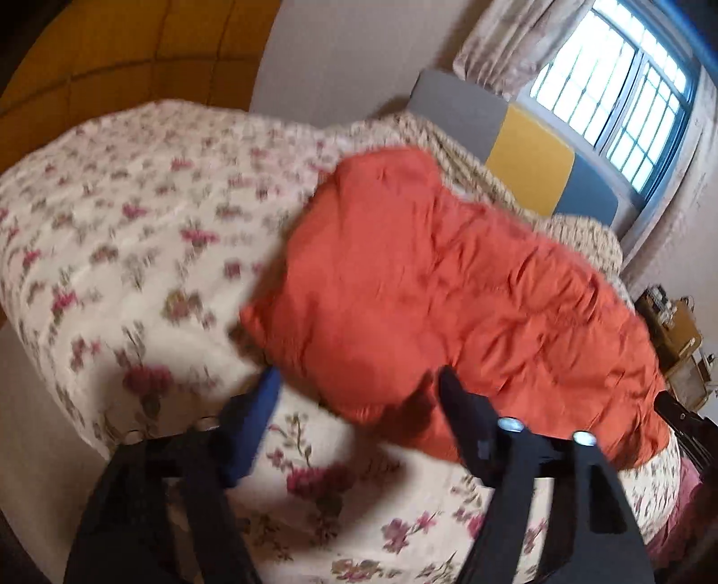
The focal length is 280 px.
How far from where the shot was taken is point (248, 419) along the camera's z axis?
7.5 cm

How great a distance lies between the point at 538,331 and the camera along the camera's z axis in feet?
0.476

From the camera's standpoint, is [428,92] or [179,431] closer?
[179,431]

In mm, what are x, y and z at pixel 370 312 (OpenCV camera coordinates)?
(5, 5, 121)

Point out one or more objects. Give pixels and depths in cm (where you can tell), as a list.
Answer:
- floral bedspread [135,252]: 17.7 cm
- orange padded garment [449,297]

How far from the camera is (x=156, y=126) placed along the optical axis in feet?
1.243

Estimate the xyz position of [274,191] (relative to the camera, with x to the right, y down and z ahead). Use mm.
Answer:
(-100, -129, 300)

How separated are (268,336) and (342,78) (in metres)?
1.529

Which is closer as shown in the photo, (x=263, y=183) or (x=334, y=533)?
(x=334, y=533)

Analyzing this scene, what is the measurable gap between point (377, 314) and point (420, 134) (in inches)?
40.82

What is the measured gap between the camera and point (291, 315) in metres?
0.120

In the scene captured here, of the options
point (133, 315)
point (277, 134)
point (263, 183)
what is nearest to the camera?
point (133, 315)

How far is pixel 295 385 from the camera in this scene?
6.23 inches

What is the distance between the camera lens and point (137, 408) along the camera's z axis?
0.111 meters

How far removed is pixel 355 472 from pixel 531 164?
1220 mm

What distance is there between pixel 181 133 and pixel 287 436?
548 mm

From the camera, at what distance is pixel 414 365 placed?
115mm

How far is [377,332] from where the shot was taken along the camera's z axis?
11.6 cm
